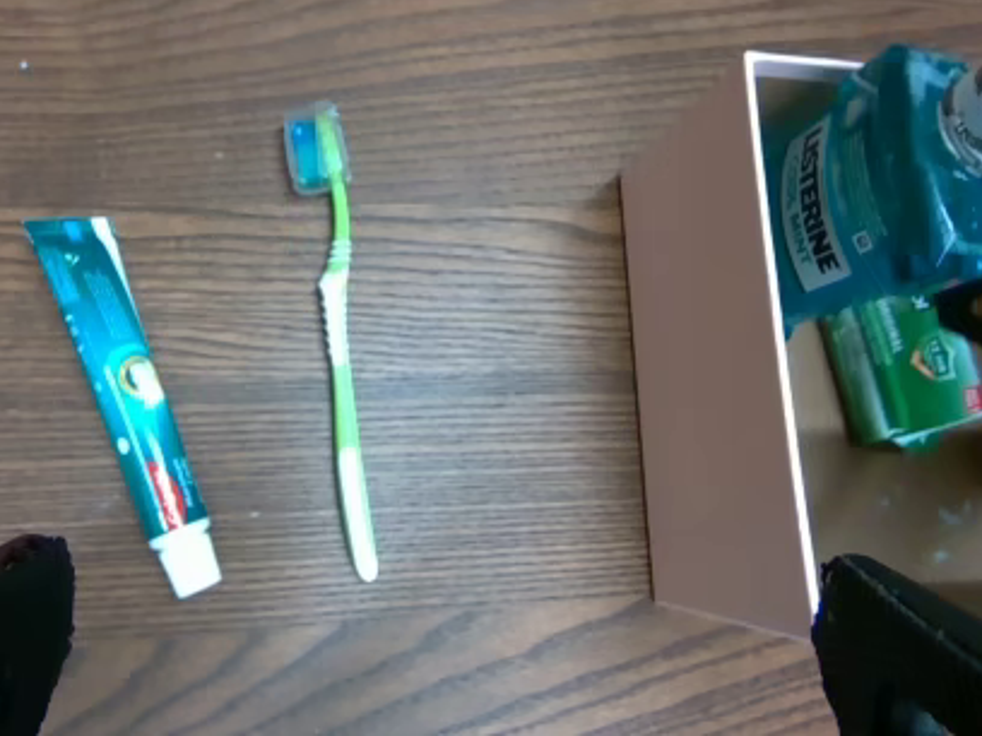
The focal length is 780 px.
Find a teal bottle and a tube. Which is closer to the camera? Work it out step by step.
Teal bottle: pixel (889, 174), depth ≈ 22.8 cm
Tube: pixel (71, 241), depth ≈ 28.4 cm
Compare the depths: 22.8 < 28.4
Closer: teal bottle
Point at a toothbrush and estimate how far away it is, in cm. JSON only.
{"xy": [311, 131], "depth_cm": 31.7}
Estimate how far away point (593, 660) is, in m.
0.30
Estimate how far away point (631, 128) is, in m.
0.36
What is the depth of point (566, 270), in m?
0.34
